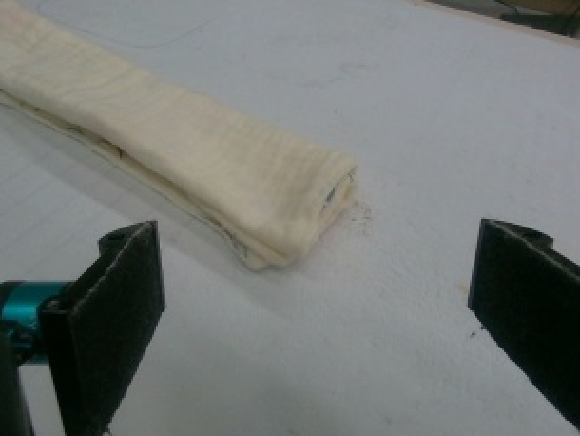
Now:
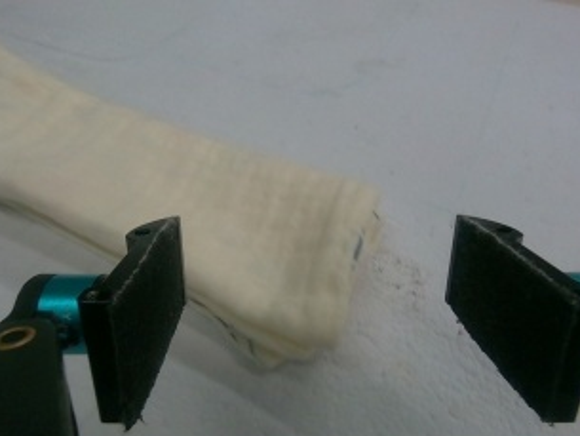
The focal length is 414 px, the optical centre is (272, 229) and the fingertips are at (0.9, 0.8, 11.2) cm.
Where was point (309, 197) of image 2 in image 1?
[303, 159]
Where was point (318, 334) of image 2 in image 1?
[293, 243]
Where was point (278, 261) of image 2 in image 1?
[274, 200]
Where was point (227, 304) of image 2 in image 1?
[232, 224]
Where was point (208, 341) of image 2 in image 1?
[216, 251]
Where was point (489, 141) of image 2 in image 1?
[437, 129]
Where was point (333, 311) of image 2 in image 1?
[305, 229]
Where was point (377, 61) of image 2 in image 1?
[357, 65]
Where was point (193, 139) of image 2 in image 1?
[226, 110]
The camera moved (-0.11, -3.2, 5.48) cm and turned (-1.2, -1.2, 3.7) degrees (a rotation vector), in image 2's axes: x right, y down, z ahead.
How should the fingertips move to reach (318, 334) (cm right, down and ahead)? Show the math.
In image 1: (293, 243)
Lens distortion: small
Corrected for the turn = (293, 243) rotated by (1.2, 1.2, -3.7) degrees = (302, 233)
Disparity in y = 233 − 334 = -101 px
Pixels from centre = 233 − 229 = 4 px
Depth = (focal length × move down − pixels from centre × move ahead) / disparity = (414 × (-3.2) − 4 × 5.48) / (-101) = (-1324.8 − 21.92) / (-101) = -1346.72 / (-101) = 13.3 cm
Right of the camera = (x − centre x) × depth / focal length = (318 − 272) × 13.3 / 414 = 1.5 cm
Down from the camera = (y − centre y) × depth / focal length = (334 − 229) × 13.3 / 414 = 3.4 cm
Offset = (right, down, depth) − fingertips = (1.5, 3.4, 13.3) − (0.9, 0.8, 11.2) = (0.6, 2.6, 2.1) cm
Between the fingers? no
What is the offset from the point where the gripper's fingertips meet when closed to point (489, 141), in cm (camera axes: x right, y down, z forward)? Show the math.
In image 1: (437, 129)
Lens distortion: small
Corrected for the turn = (437, 129) rotated by (1.2, 1.2, -3.7) degrees = (441, 108)
Disparity in x = 441 − 489 = -48 px
Pixels from centre = 441 − 272 = 169 px
Depth = (focal length × move right − pixels from centre × move ahead) / disparity = (414 × (-0.11) − 169 × 5.48) / (-48) = (-45.54 − 926.12) / (-48) = -971.66 / (-48) = 20.2 cm
Right of the camera = (x − centre x) × depth / focal length = (489 − 272) × 20.2 / 414 = 10.6 cm
Down from the camera = (y − centre y) × depth / focal length = (141 − 229) × 20.2 / 414 = -4.3 cm
Offset = (right, down, depth) − fingertips = (10.6, -4.3, 20.2) − (0.9, 0.8, 11.2) = (9.7, -5.1, 9.0) cm
Between the fingers? no
